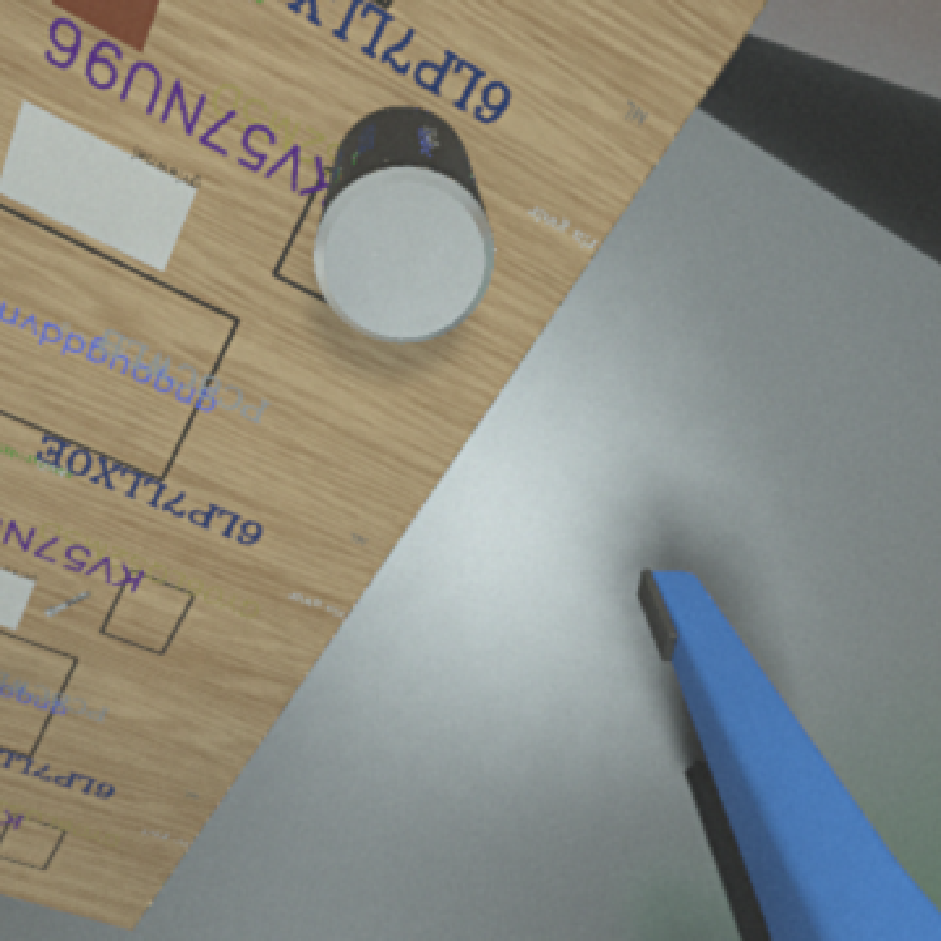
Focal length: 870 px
<question>Left or right: which way must the jaws travel to line up with the can?</question>
<answer>Right.</answer>
<question>Is the spot at (393, 173) within 4.9 centimetres of the gripper's line of approach? Yes or no?</question>
<answer>Yes.</answer>
<question>Robot self-check: advance 11 centimetres in gripper direction; still short of the can? Yes or no?</question>
<answer>Yes.</answer>
<question>how far forward must the claw go to be level with the spot at (393, 173)
Round it.</question>
<answer>About 20 centimetres.</answer>
